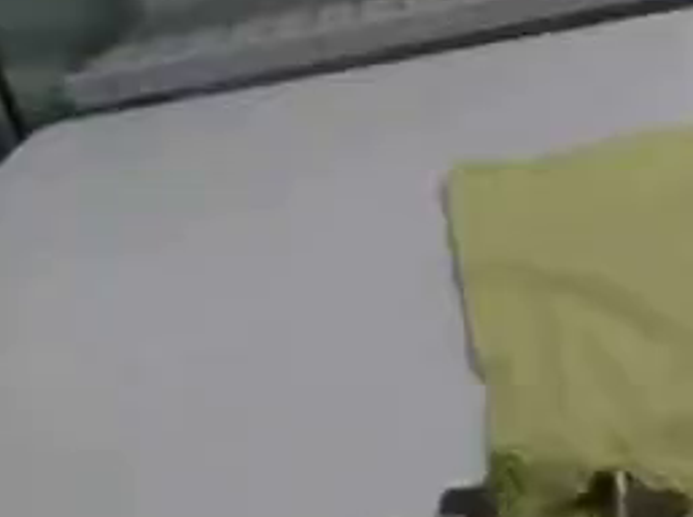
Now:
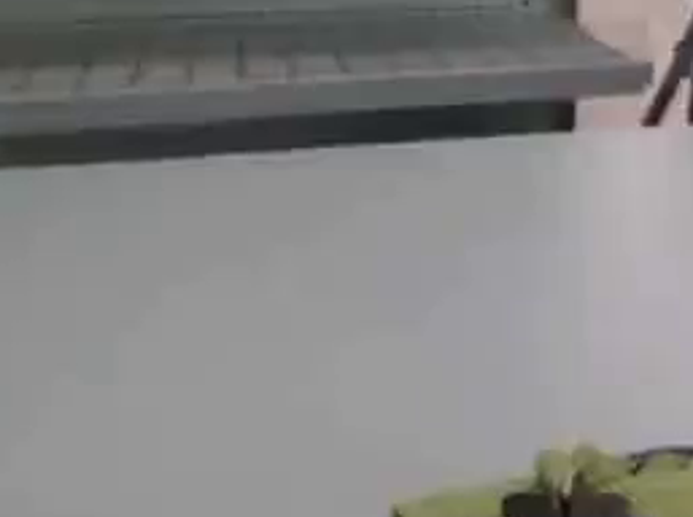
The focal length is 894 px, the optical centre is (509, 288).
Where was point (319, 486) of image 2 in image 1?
[432, 270]
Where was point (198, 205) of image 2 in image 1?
[357, 105]
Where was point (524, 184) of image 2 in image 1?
[622, 59]
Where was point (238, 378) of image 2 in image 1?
[381, 213]
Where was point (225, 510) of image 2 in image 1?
[368, 287]
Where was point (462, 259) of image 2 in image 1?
[559, 121]
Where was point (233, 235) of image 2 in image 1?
[383, 123]
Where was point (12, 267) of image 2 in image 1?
[226, 160]
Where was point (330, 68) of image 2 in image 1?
out of view
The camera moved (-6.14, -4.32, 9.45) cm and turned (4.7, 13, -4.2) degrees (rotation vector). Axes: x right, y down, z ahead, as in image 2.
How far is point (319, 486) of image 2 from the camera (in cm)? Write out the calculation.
In image 1: (432, 270)
Lens distortion: small
Without the rotation = (432, 270) rotated by (-4.7, -13, 4.2) degrees = (219, 331)
Shift in y = 331 - 486 = -155 px
Pixels from centre = 331 - 288 = 43 px
Depth = (focal length * move down - pixels from centre * move ahead) / shift = (894 * (-4.32) - 43 * 9.45) / (-155) = (-3862.08 - 406.35) / (-155) = -4268.43 / (-155) = 27.5 cm
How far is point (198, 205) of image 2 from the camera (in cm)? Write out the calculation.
In image 1: (357, 105)
Lens distortion: small
Without the rotation = (357, 105) rotated by (-4.7, -13, 4.2) degrees = (152, 152)
Shift in y = 152 - 205 = -53 px
Pixels from centre = 152 - 288 = -136 px
Depth = (focal length * move down - pixels from centre * move ahead) / shift = (894 * (-4.32) - (-136) * 9.45) / (-53) = (-3862.08 - (-1285.2)) / (-53) = -2576.88 / (-53) = 48.6 cm
